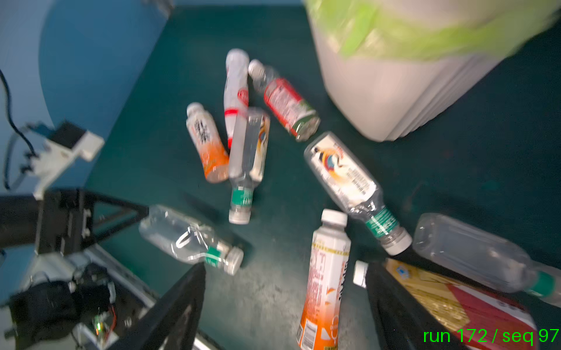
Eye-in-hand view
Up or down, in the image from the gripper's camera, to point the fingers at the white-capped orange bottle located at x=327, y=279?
down
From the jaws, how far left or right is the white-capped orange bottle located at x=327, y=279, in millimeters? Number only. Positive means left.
-68
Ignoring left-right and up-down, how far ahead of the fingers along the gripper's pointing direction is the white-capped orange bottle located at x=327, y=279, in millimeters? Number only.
119
